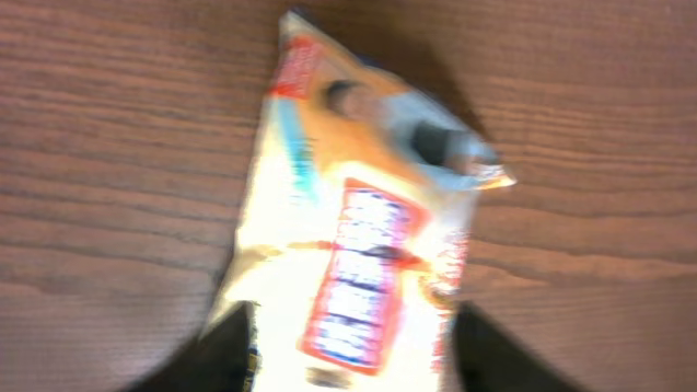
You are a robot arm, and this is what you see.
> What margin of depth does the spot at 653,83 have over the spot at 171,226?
4.1 centimetres
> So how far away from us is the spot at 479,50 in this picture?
19.9 centimetres
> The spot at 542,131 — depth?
21.4 centimetres
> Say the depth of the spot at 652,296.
24.9 centimetres
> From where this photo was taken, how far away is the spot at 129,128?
17.3 centimetres
